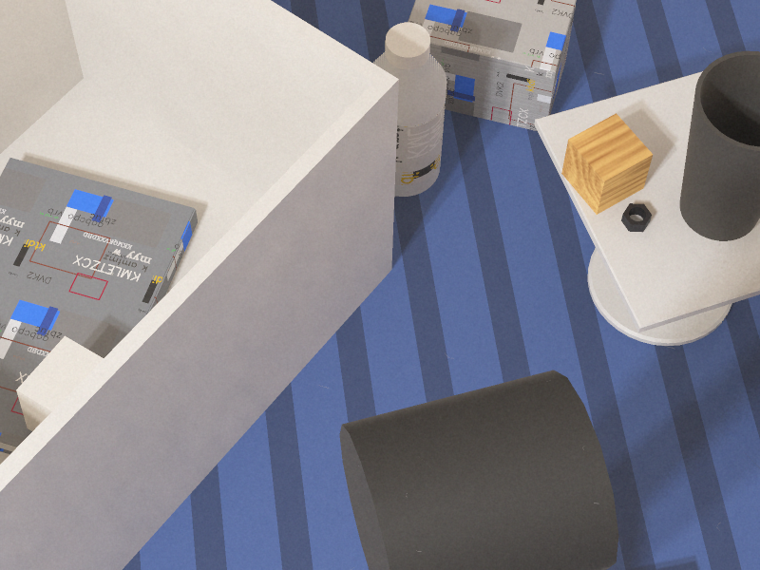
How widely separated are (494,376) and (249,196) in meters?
0.23

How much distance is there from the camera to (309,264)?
99.3 cm

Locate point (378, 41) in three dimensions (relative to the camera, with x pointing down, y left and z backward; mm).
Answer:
(-191, 1, -1241)

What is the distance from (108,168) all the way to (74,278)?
108 millimetres

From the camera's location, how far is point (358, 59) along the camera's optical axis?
0.95m

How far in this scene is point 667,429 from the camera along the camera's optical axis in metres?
1.07

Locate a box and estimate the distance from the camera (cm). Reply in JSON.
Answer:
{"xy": [499, 54], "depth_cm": 114.1}

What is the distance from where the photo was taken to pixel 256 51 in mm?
1011

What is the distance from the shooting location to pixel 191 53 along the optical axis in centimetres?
107.1

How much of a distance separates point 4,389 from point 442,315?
11.98 inches

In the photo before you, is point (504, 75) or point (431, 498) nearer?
point (431, 498)

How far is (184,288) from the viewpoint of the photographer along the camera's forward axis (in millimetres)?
870

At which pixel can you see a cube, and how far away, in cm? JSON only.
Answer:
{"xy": [606, 163], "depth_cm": 98.9}

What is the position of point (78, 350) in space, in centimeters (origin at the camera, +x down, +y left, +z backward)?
(4.2, 19.4, -101.9)

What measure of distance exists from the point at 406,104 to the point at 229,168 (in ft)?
0.52

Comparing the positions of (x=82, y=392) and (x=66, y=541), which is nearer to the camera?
(x=82, y=392)

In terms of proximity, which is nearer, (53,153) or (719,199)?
(719,199)

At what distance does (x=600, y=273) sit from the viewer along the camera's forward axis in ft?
3.70

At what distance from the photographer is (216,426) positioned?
39.95 inches
